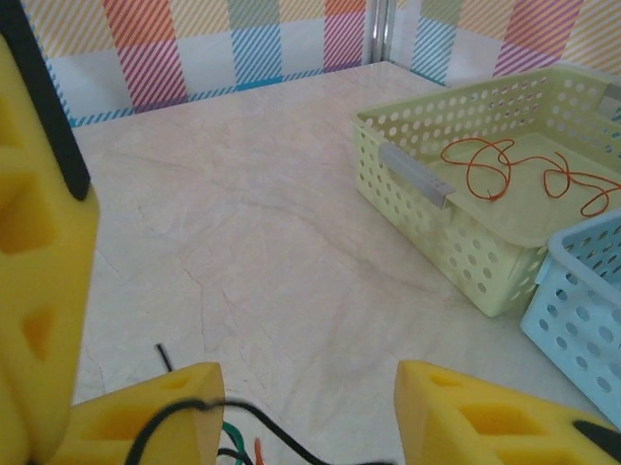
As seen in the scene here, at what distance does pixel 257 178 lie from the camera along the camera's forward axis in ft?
1.43

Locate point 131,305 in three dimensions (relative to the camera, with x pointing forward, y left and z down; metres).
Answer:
(0.303, 0.138, 0.056)

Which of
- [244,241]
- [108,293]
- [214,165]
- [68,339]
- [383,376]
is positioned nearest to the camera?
[68,339]

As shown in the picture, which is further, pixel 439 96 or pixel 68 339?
pixel 439 96

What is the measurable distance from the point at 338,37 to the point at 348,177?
1.363 ft

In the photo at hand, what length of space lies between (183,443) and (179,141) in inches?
19.04

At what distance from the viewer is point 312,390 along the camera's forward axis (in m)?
0.25

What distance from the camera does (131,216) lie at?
1.265 feet

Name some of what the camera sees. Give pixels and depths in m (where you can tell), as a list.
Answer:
- curly orange cable (500, 170)
- black cable (298, 450)
- blue basket (592, 322): 0.222 m
- yellow-green basket (429, 191): 0.283 m

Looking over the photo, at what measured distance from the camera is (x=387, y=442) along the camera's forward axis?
0.23m

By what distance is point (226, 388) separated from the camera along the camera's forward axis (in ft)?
0.83

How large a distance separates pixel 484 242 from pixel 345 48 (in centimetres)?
60.0

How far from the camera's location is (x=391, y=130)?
400 mm

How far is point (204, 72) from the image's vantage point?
0.64 m

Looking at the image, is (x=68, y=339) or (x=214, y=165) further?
(x=214, y=165)

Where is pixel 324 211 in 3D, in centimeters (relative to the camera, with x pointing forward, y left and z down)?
(39.1, -1.3, -2.1)

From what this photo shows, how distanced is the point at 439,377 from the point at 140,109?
65.7 cm

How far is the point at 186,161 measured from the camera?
462 mm
